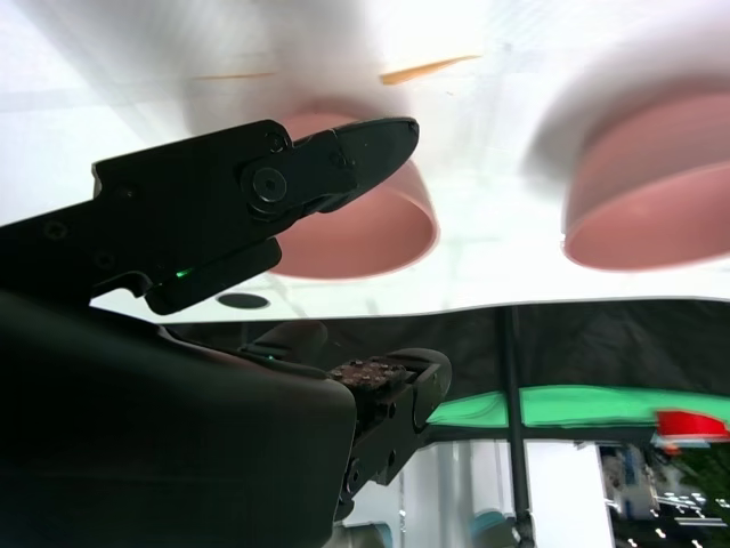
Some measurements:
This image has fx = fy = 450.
Tell me which of pixel (532,468) and pixel (154,43) sits nearer to the lens.
A. pixel (154,43)
B. pixel (532,468)
-> A
Tell me which of pixel (435,486) and pixel (19,352) sits nearer to the lens.
A. pixel (435,486)
B. pixel (19,352)
-> B
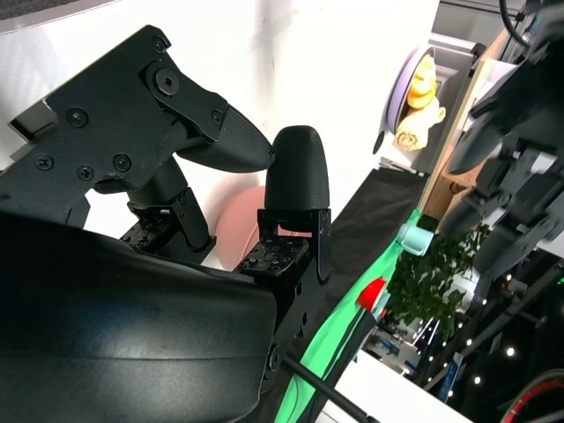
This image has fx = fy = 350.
Tell me which of pixel (415,189) and pixel (411,80) sits nearer to the lens.
A. pixel (411,80)
B. pixel (415,189)
-> A
Tell me which of pixel (410,55) and pixel (490,367) sits nearer to the lens.
A. pixel (490,367)
B. pixel (410,55)
-> B
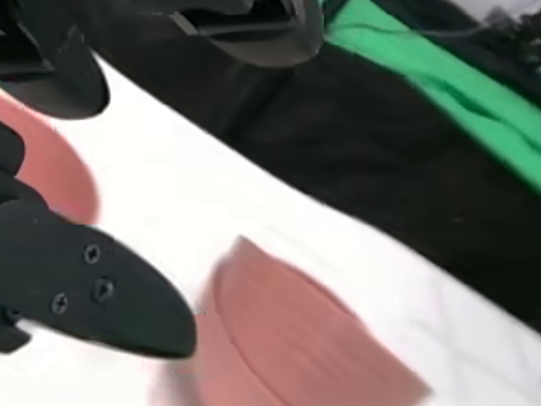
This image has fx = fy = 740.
Tell me which of pixel (437,369) and pixel (435,167) sits nearer to the lens.
A. pixel (435,167)
B. pixel (437,369)
-> B
Tell me which of pixel (201,79) and pixel (538,57) sits nearer to the lens.
A. pixel (201,79)
B. pixel (538,57)
-> A
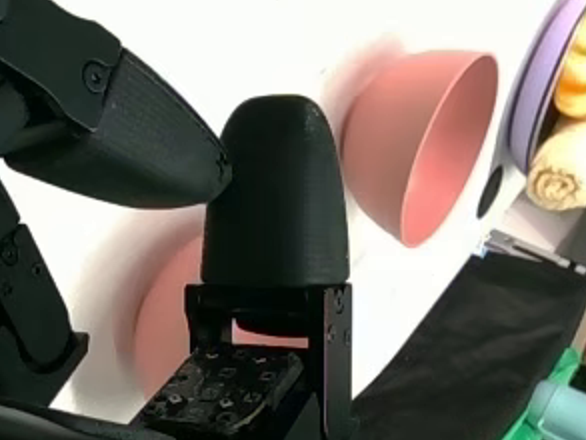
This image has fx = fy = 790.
Tell me which of pixel (471,107) and pixel (531,133) sits nearer to the lens.
A. pixel (531,133)
B. pixel (471,107)
-> B
Tell me which of pixel (553,313) and pixel (455,19) sits nearer to the lens.
A. pixel (553,313)
B. pixel (455,19)
-> B
